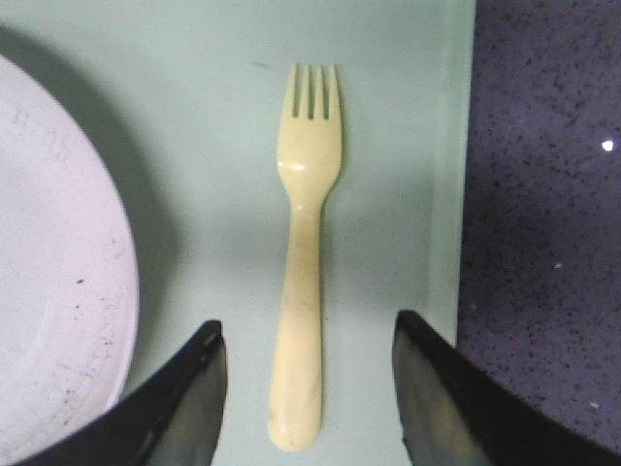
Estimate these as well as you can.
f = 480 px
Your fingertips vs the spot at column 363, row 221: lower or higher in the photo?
lower
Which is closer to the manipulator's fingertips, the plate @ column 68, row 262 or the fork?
fork
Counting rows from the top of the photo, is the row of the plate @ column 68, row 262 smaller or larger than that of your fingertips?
smaller
